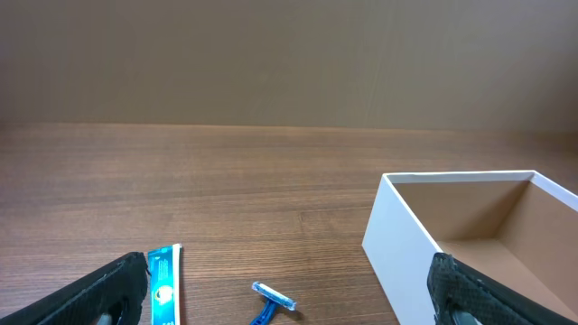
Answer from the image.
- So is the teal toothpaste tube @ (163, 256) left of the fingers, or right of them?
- Left.
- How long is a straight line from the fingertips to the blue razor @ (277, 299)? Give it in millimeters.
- About 186mm.
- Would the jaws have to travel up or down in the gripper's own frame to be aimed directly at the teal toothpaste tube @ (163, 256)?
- Down.
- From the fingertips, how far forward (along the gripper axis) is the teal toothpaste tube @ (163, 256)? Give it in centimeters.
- About 15.4cm.
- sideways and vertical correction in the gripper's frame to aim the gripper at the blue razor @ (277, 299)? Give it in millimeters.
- 10mm to the left; 151mm down.
